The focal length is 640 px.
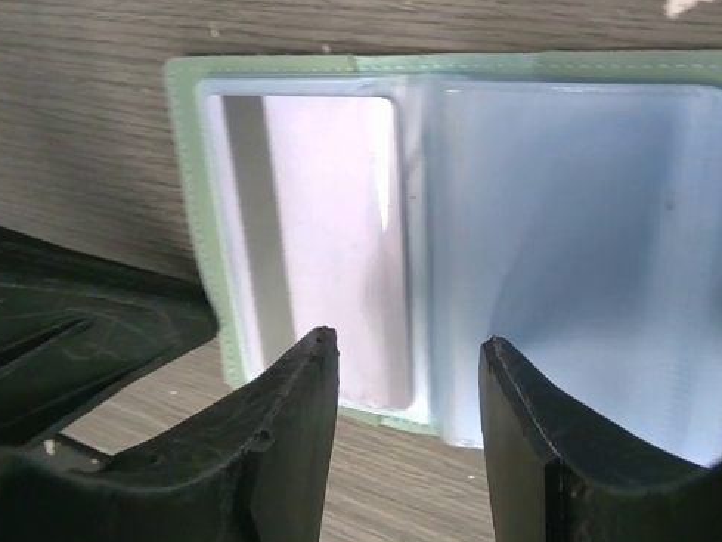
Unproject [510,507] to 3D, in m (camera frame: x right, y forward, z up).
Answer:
(0.023, 0.096, -0.036)

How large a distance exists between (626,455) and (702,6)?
0.294 ft

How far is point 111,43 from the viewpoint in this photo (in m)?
0.19

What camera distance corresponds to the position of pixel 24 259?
0.582ft

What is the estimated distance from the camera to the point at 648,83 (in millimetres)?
125

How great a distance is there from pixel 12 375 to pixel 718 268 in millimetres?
181

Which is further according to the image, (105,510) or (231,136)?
(231,136)

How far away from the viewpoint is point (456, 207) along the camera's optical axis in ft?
0.51

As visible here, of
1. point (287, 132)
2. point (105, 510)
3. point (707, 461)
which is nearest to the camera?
point (105, 510)

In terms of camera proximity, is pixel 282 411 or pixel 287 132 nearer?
pixel 282 411

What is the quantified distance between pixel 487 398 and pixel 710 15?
86mm

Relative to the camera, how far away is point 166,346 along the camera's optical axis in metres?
0.20

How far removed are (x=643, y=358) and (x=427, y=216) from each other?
6.2 cm

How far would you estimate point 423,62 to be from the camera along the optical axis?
0.15 metres

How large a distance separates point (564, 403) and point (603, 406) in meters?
0.06

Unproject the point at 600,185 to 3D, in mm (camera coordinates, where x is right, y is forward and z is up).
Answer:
(53, 136, 19)

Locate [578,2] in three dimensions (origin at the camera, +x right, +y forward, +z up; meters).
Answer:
(0.045, 0.127, 0.055)

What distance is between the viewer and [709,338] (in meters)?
0.13

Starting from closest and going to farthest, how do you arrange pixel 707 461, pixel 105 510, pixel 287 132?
pixel 105 510, pixel 707 461, pixel 287 132

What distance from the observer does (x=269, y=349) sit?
20.3 centimetres

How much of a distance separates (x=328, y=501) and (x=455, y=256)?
110 mm

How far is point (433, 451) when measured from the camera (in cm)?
19.1

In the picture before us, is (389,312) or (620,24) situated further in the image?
(389,312)
